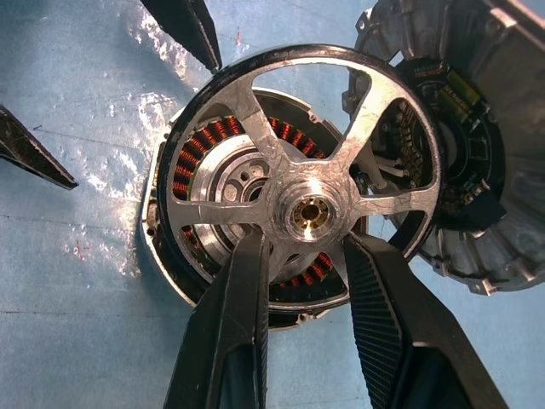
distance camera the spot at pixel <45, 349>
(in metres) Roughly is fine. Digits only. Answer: 0.13
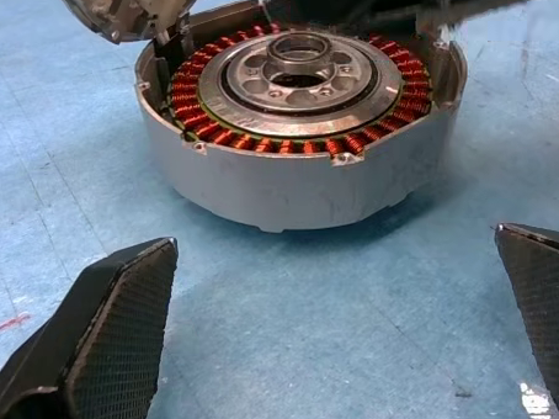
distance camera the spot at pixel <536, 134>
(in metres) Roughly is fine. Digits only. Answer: 0.16
